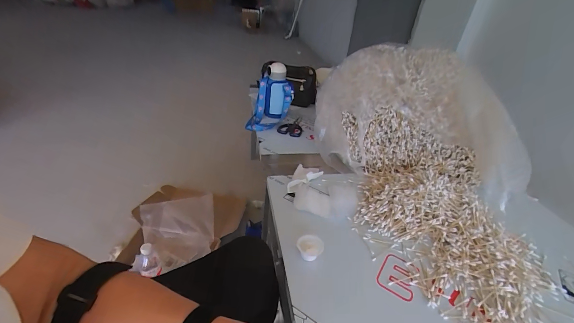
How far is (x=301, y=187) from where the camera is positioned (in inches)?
29.07

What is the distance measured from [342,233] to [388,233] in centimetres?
11.0

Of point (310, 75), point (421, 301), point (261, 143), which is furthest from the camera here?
point (310, 75)

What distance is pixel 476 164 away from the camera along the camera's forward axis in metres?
0.763

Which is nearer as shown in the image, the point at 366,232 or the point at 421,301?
the point at 421,301

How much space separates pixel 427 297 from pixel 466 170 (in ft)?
1.401

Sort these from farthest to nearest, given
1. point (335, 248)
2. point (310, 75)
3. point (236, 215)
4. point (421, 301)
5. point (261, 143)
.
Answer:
1. point (236, 215)
2. point (310, 75)
3. point (261, 143)
4. point (335, 248)
5. point (421, 301)

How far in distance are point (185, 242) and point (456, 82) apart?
1.053m

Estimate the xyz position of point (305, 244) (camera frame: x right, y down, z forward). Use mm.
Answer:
(39, 171, 565)

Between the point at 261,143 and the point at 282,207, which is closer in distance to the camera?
the point at 282,207

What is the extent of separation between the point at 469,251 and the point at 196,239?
86.9 cm

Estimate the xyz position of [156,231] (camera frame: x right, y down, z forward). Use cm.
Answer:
(-51.1, 27.1, 106.3)

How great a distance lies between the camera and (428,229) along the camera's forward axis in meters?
0.631

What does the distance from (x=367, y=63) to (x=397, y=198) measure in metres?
0.427

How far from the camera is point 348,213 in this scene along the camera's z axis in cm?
67.2

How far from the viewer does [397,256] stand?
583 mm

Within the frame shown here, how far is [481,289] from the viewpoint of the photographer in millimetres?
526

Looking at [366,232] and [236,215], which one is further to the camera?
[236,215]

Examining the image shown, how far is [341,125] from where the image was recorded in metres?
0.841

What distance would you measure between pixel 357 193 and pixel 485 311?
1.162ft

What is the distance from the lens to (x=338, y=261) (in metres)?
0.575

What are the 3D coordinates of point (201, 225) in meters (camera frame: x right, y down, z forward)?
(-0.327, 0.242, 1.034)

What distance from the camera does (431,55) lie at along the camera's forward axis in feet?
2.667
